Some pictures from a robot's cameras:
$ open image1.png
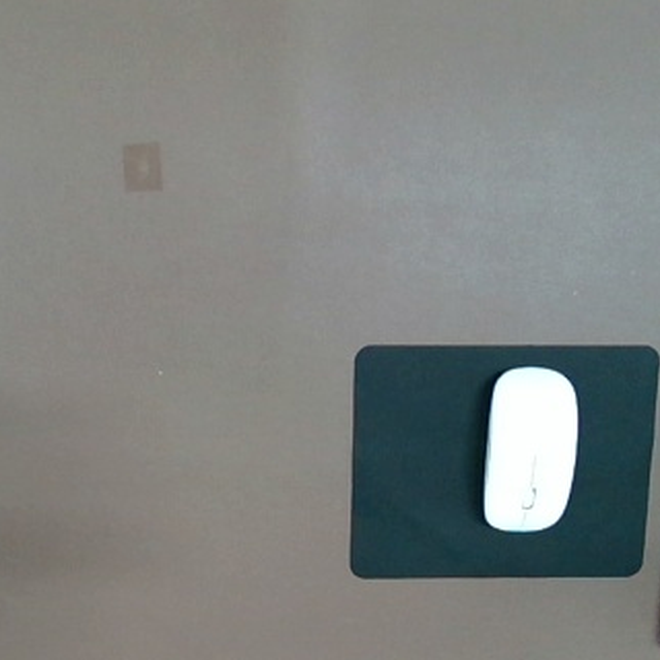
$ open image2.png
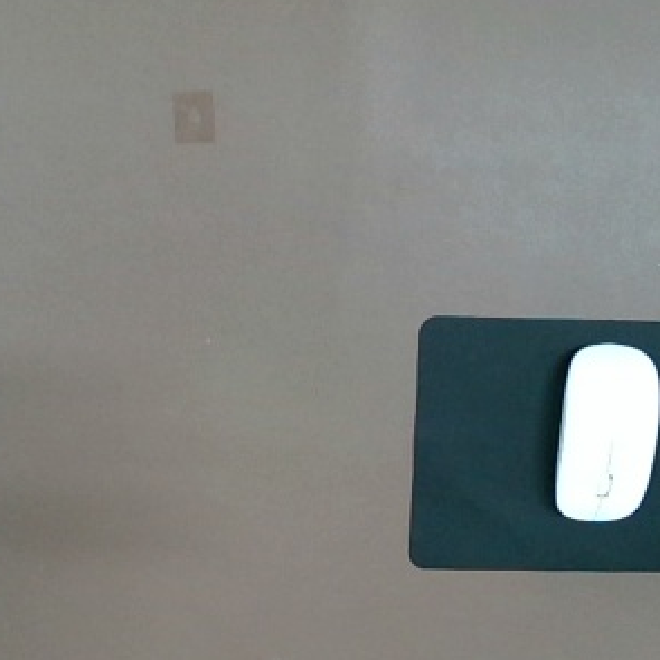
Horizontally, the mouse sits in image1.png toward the right.
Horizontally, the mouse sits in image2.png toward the right.
